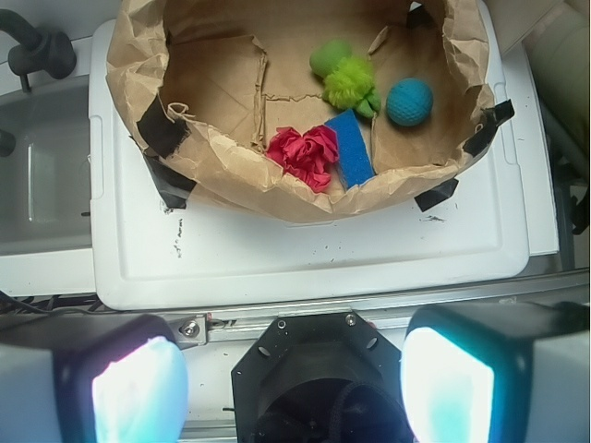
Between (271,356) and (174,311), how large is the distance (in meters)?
0.100

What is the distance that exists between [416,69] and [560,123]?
156mm

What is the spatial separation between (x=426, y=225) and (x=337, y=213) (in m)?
0.164

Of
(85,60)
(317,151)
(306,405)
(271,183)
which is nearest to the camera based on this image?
(271,183)

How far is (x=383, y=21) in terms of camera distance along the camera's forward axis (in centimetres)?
28.3

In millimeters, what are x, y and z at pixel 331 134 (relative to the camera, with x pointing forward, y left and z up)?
(251, -42, 76)

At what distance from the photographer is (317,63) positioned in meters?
0.270

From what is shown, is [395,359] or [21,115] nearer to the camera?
[395,359]

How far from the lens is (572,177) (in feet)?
0.914

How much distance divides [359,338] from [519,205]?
200 mm

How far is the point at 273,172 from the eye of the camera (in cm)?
15.6

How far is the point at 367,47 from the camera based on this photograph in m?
0.283

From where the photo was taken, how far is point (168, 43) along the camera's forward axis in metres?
0.285

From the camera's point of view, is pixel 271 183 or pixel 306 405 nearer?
pixel 271 183

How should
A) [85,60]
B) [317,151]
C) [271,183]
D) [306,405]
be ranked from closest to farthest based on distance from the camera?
[271,183] → [306,405] → [317,151] → [85,60]

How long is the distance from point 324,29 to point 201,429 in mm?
414

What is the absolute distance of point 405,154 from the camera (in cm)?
27.8

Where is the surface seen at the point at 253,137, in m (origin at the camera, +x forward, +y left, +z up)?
(0.275, 0.025, 0.080)

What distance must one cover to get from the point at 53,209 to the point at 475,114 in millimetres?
410

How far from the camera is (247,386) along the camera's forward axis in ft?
0.865

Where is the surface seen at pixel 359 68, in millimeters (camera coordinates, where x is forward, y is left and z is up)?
(255, -67, 134)

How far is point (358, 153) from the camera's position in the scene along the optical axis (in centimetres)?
26.6
